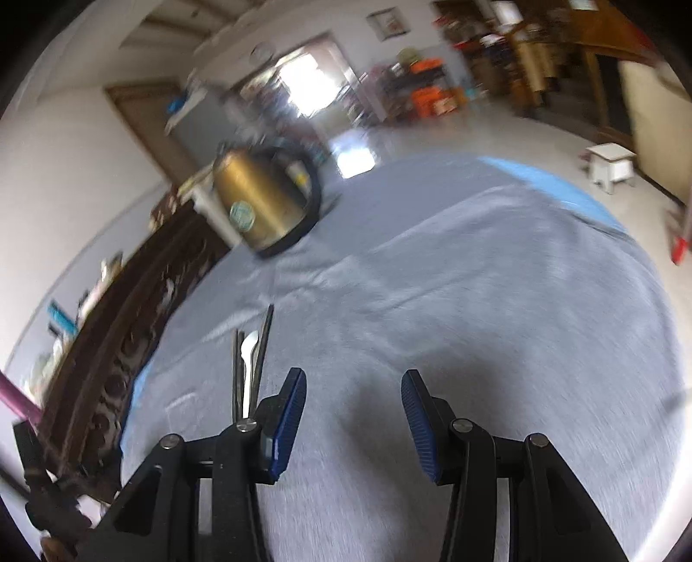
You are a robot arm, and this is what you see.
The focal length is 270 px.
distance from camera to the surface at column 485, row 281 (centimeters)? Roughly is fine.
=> 22 centimeters.
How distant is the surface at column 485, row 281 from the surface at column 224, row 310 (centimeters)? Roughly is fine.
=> 41 centimeters.
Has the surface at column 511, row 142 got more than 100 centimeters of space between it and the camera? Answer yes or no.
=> Yes.
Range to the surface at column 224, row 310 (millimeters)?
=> 436 millimeters.
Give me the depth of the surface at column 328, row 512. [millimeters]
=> 151 millimeters.
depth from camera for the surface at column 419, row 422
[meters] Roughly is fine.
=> 0.09 meters.
